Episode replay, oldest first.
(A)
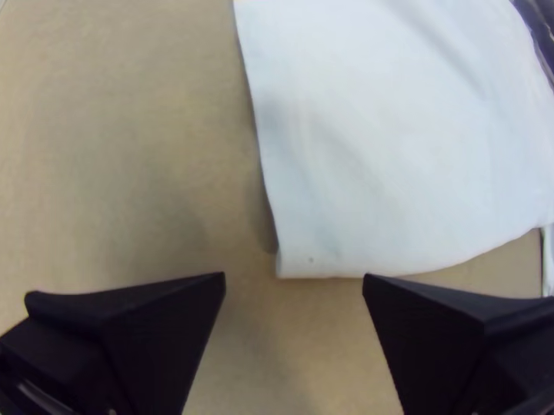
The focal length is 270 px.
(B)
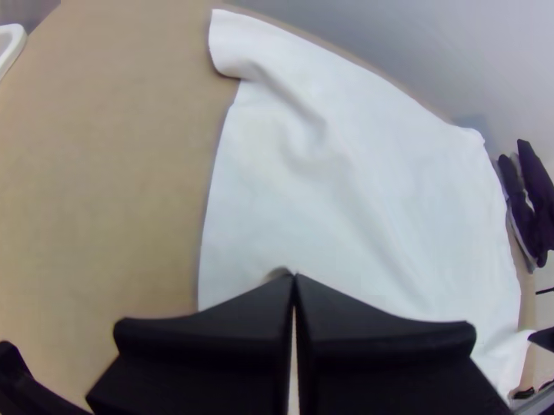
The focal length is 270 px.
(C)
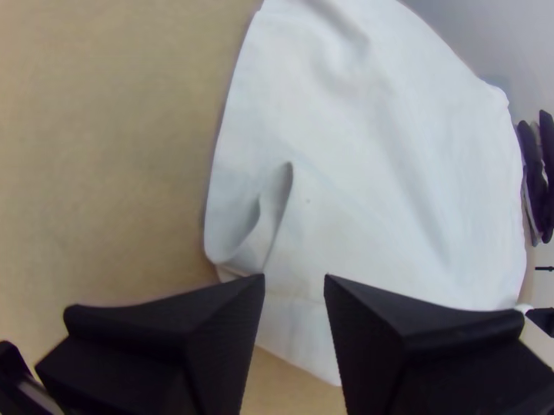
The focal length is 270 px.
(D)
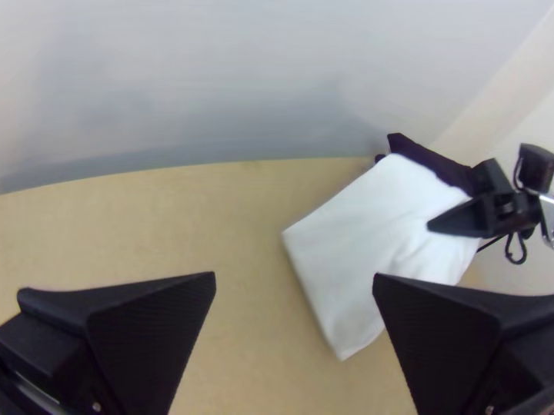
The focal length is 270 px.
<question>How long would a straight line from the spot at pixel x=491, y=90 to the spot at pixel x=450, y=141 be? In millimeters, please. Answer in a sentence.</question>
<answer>The real-world distance between the spot at pixel x=491, y=90 and the spot at pixel x=450, y=141 is approximately 368 mm.</answer>
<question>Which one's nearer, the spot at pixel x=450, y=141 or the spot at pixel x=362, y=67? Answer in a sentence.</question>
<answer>Out of the spot at pixel x=450, y=141 and the spot at pixel x=362, y=67, closest to the camera is the spot at pixel x=362, y=67.</answer>
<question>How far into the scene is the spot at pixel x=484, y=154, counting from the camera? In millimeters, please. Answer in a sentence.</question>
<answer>The spot at pixel x=484, y=154 has a depth from the camera of 1446 mm.</answer>
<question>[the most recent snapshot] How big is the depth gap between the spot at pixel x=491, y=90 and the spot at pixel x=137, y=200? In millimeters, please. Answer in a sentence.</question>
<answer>Taking the spot at pixel x=137, y=200 as the reference, the spot at pixel x=491, y=90 is farther away by 370 mm.</answer>
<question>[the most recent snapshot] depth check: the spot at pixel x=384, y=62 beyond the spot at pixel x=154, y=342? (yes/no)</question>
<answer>yes</answer>
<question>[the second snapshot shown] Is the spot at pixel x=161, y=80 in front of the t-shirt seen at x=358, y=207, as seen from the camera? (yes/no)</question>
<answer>yes</answer>
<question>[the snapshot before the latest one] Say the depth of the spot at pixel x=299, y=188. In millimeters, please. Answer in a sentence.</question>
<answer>From the look of it, the spot at pixel x=299, y=188 is 161 mm from the camera.</answer>
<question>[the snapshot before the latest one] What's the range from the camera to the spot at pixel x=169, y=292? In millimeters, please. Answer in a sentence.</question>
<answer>The z-distance from the camera to the spot at pixel x=169, y=292 is 124 mm.</answer>
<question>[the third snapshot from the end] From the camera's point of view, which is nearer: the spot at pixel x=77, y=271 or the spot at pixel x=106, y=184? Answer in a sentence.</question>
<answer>Weighing the spot at pixel x=77, y=271 against the spot at pixel x=106, y=184 for camera distance, the nearer is the spot at pixel x=77, y=271.</answer>
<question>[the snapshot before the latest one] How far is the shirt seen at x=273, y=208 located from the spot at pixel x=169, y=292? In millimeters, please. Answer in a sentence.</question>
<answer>The actual distance between the shirt seen at x=273, y=208 and the spot at pixel x=169, y=292 is close to 74 mm.</answer>
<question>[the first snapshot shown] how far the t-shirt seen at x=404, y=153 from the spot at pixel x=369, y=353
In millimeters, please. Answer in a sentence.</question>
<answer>Measured point to point, the t-shirt seen at x=404, y=153 and the spot at pixel x=369, y=353 are 137 mm apart.</answer>
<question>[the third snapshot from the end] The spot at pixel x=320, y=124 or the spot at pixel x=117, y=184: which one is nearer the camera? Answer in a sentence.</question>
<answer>Of the two, the spot at pixel x=320, y=124 and the spot at pixel x=117, y=184, the one nearest the camera is the spot at pixel x=117, y=184.</answer>
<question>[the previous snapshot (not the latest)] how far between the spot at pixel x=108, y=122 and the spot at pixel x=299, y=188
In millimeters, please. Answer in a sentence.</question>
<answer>The actual distance between the spot at pixel x=108, y=122 and the spot at pixel x=299, y=188 is close to 118 mm.</answer>
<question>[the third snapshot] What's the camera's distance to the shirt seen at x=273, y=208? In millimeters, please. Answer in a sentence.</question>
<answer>Measured from the camera, the shirt seen at x=273, y=208 is 153 mm away.</answer>
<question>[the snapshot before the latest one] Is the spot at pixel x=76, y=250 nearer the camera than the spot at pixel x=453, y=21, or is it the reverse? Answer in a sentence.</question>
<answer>Looking at the spot at pixel x=76, y=250 and the spot at pixel x=453, y=21, what sits nearer the lens is the spot at pixel x=76, y=250.</answer>
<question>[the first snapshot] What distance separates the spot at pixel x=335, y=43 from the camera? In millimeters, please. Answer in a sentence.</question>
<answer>The camera is separated from the spot at pixel x=335, y=43 by 154 mm.</answer>
